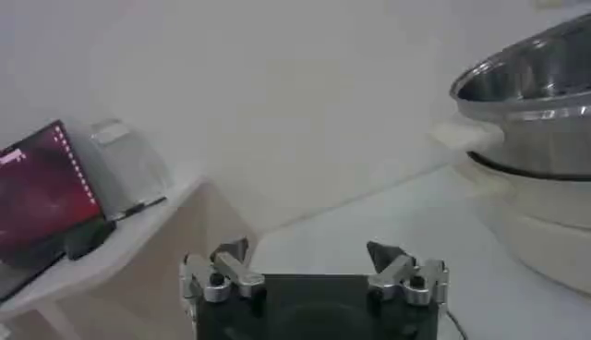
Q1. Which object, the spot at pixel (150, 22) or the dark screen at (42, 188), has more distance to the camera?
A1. the dark screen at (42, 188)

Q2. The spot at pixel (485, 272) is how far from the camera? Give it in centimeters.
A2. 38.4 cm

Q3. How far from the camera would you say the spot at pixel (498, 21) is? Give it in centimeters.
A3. 56.4 cm

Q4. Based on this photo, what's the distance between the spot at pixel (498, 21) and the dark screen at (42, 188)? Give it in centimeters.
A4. 106.7 cm

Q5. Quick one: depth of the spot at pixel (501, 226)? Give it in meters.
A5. 0.362 m

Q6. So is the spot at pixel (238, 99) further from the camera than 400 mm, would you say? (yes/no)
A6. yes

